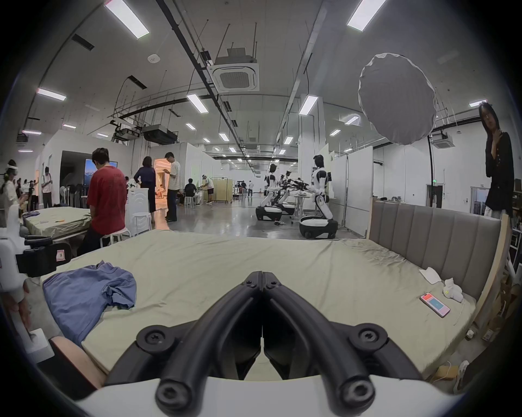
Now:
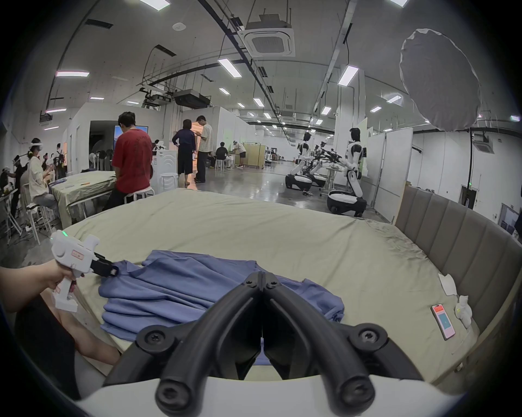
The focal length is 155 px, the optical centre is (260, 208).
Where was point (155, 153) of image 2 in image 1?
[127, 191]
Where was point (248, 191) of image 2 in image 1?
[218, 227]
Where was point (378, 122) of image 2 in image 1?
[338, 144]
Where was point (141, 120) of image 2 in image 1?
[112, 155]
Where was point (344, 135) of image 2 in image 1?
[307, 162]
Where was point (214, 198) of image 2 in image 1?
[194, 238]
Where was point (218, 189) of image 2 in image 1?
[189, 227]
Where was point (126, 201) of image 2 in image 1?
[102, 243]
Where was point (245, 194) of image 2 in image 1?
[216, 230]
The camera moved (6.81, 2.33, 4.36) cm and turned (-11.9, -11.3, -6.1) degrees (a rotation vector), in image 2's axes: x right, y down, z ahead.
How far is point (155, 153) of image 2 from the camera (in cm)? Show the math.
Same point in image 1: (127, 191)
Lens distortion: too large to triangulate
Estimated depth ≈ 221.6 cm
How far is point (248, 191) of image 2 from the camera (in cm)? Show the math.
Same point in image 1: (218, 227)
Lens distortion: small
Without the rotation = (218, 227) rotated by (11.9, 11.3, 6.1) degrees = (250, 192)
Shift in x = 250 - 248 = 2 px, too small to triangulate
Estimated depth ≈ 354.1 cm
